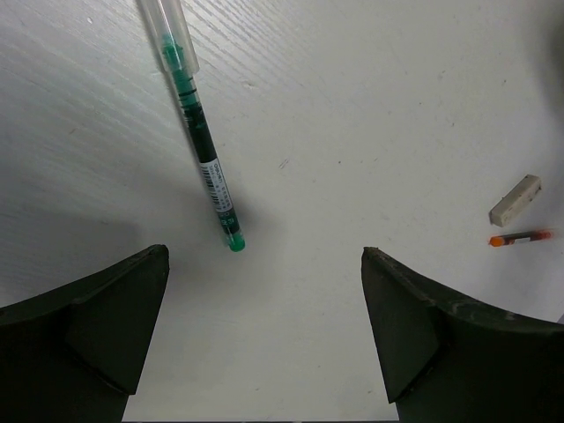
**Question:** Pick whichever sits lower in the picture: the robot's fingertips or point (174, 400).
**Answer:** Point (174, 400).

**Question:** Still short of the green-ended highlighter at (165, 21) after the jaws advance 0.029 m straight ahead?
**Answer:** Yes.

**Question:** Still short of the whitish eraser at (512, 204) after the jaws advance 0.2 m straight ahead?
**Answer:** No.

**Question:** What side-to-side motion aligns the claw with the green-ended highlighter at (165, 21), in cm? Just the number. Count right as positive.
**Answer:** -4.0

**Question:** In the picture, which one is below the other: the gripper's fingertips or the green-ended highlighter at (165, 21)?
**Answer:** The gripper's fingertips.

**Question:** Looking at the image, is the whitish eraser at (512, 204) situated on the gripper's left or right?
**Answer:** right

